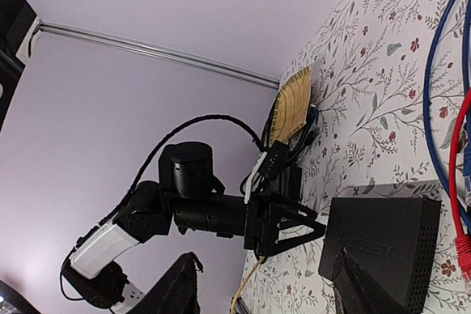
Taken left-right from the claw, the red plug located at 466,253 is located 14cm right.
The camera is separated from the red plug located at 466,253 by 14cm.
